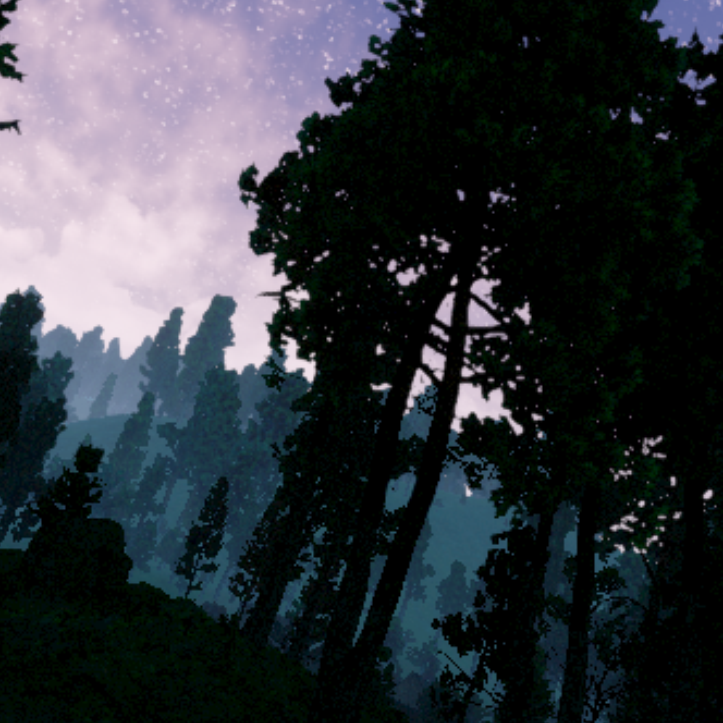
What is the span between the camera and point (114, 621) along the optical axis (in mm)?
28294

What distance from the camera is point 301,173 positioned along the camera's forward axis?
14055 mm

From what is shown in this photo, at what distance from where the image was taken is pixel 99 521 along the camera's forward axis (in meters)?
35.4

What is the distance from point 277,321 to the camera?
72.2 feet

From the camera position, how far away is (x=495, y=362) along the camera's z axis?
523 inches

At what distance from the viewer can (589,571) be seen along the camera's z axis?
23802 millimetres

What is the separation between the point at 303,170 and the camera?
45.1ft
